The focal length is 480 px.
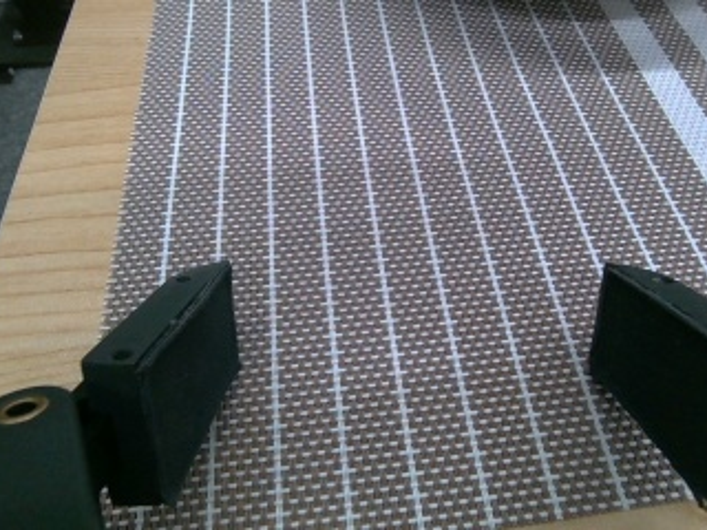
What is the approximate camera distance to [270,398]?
0.322 ft

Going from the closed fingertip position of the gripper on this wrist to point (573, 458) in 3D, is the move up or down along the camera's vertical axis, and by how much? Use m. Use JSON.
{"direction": "down", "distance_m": 0.030}

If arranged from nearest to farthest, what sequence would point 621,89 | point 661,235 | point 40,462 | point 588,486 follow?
point 40,462 → point 588,486 → point 661,235 → point 621,89

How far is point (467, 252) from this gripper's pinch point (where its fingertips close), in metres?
0.02

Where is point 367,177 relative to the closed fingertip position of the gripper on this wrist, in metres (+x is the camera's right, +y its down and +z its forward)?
(-0.011, -0.030, 0.012)

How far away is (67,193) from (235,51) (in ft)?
0.21

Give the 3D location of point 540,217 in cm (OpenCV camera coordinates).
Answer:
(4.6, -1.2, 11.7)

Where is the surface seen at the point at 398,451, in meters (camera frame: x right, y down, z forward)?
(0.009, 0.036, 0.092)

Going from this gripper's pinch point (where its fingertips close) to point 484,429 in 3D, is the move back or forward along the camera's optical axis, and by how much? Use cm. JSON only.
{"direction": "back", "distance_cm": 2.0}

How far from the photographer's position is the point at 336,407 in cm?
9.7

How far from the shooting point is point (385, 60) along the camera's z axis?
0.483 feet

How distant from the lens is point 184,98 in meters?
0.14

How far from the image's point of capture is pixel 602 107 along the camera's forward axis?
0.14m

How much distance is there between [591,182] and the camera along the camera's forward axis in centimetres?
12.2

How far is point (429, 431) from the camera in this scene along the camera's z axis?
0.09 metres

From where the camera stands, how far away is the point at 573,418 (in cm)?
9.3

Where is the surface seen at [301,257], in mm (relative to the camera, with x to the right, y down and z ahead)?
(-12, -2, 114)

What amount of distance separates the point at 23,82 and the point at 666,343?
1361mm

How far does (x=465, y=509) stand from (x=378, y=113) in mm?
102

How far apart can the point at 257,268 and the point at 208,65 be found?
75mm

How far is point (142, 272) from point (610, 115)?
0.433 ft

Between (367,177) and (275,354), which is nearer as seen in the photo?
(275,354)

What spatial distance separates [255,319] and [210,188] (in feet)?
0.13

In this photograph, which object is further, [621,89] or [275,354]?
[621,89]

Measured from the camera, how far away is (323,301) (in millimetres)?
108

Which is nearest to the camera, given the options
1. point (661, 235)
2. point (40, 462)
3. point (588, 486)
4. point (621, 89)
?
point (40, 462)

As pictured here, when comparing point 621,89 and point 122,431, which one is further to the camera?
point 621,89
